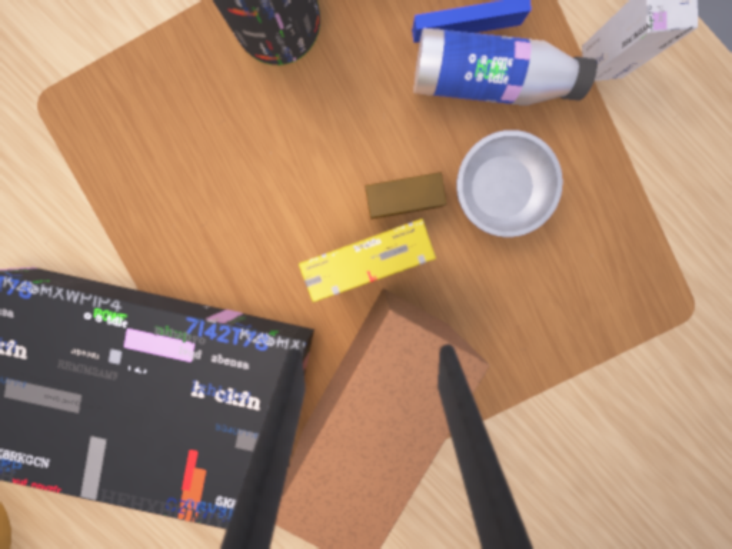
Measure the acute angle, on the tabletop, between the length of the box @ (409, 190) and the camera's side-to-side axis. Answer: Approx. 10°.
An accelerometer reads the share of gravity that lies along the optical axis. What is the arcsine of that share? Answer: Approx. 86°.
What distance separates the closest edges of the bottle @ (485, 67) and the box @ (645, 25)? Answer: Approx. 1 cm.
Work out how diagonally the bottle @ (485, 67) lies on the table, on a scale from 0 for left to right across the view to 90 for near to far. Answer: Approx. 6°.
